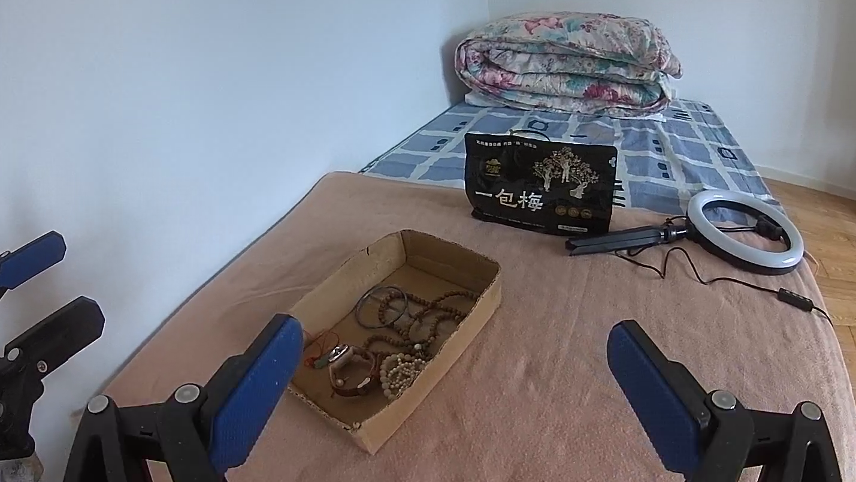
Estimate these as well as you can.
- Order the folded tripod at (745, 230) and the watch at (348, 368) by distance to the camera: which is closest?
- the watch
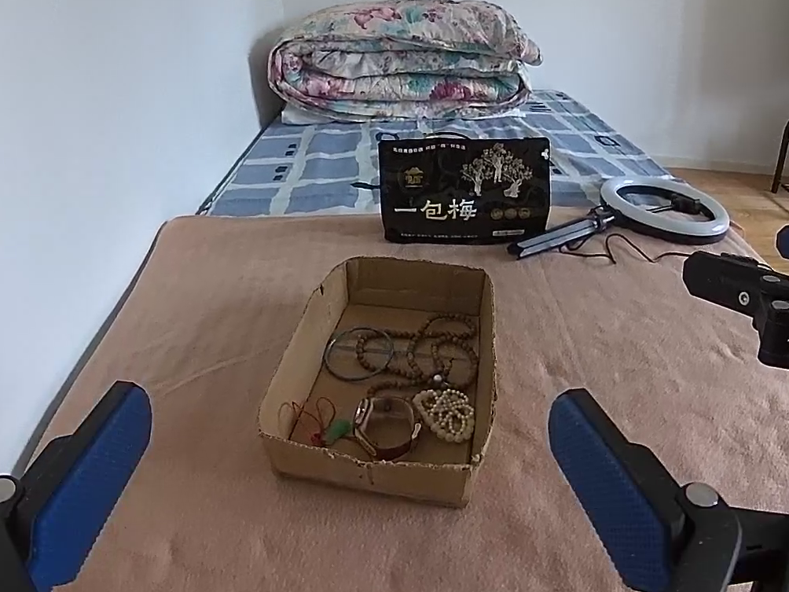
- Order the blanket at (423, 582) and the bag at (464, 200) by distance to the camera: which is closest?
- the blanket
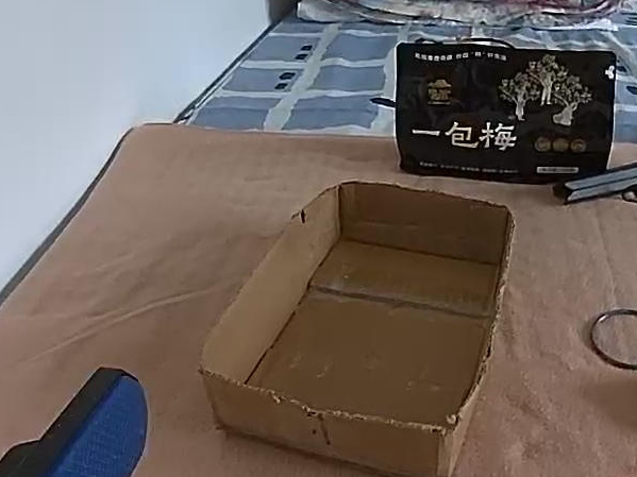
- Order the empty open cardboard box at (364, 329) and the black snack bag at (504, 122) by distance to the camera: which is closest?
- the empty open cardboard box
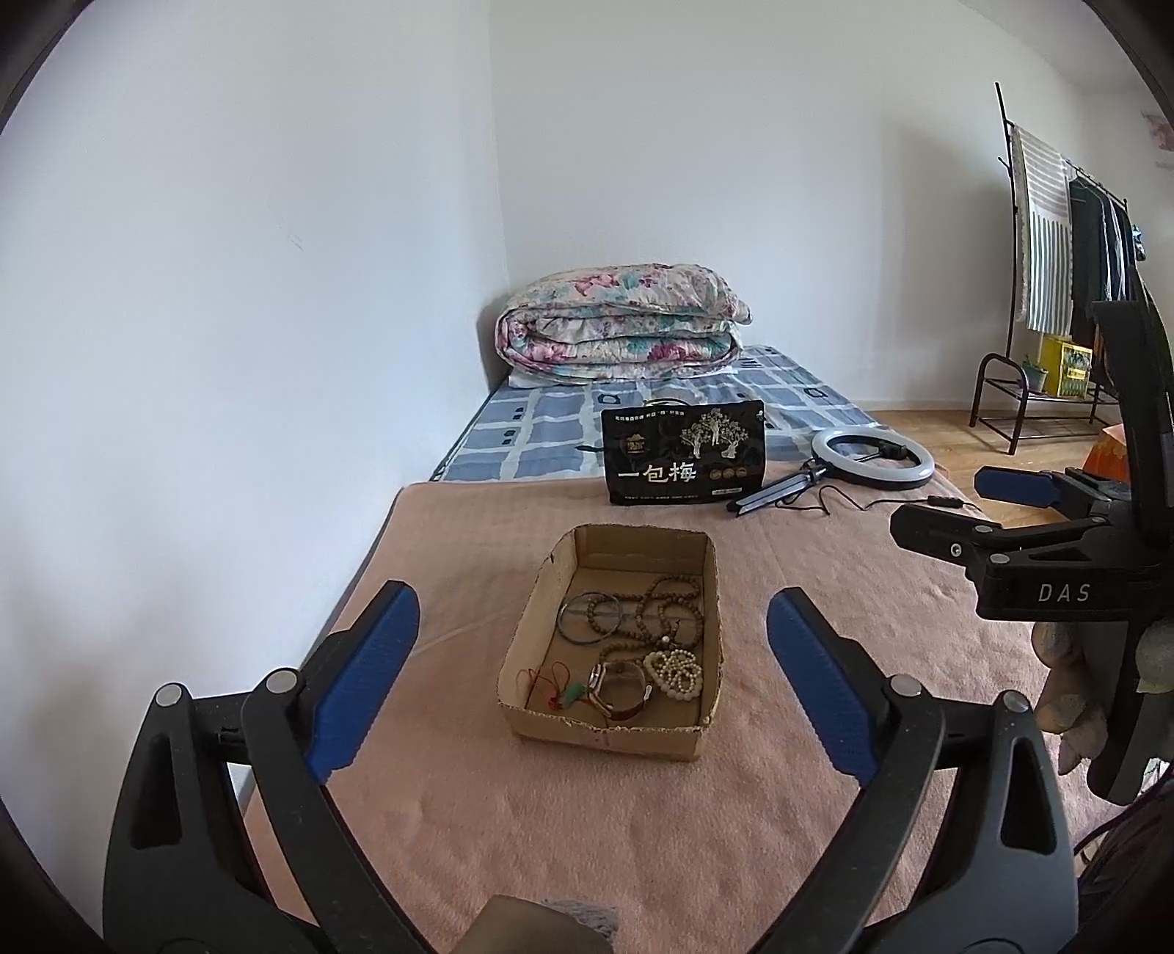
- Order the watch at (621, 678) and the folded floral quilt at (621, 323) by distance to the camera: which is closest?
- the watch
